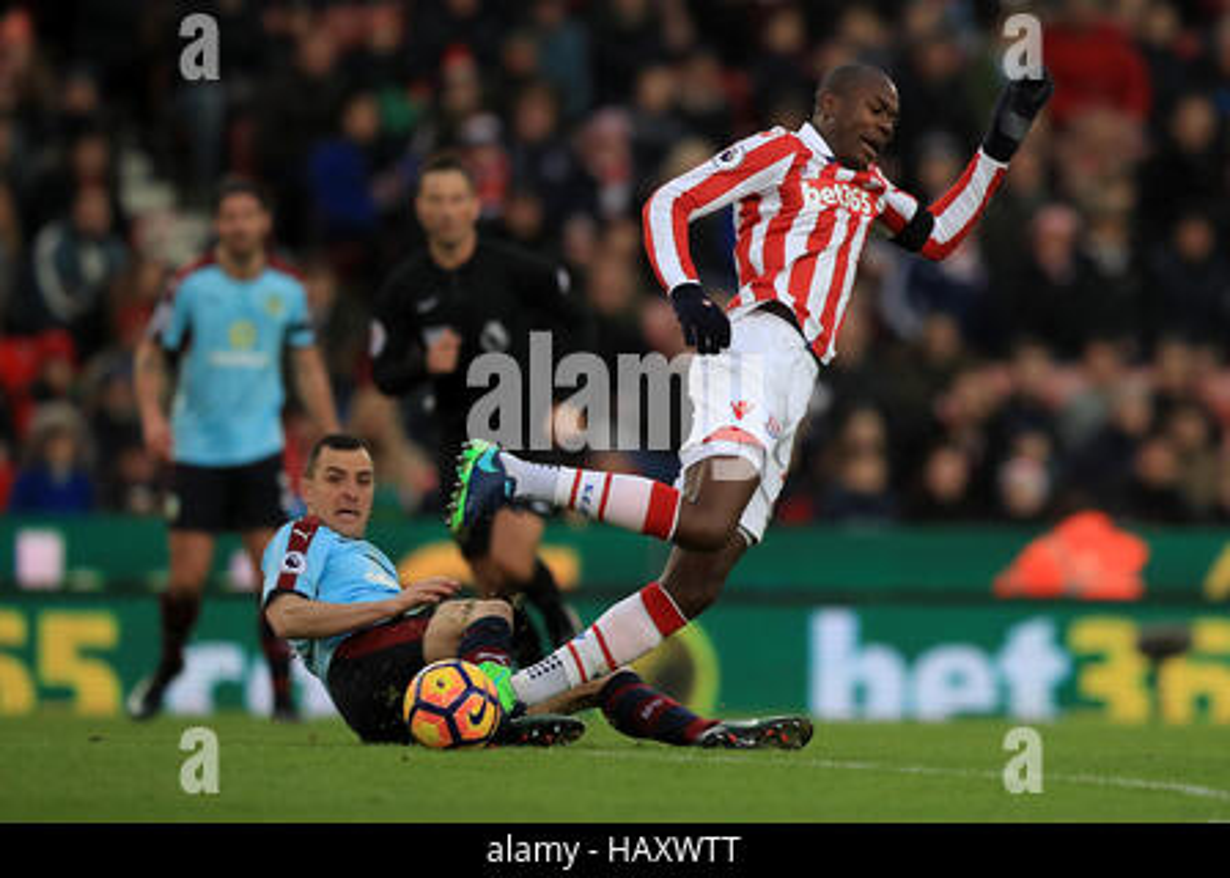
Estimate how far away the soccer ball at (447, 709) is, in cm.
764.5
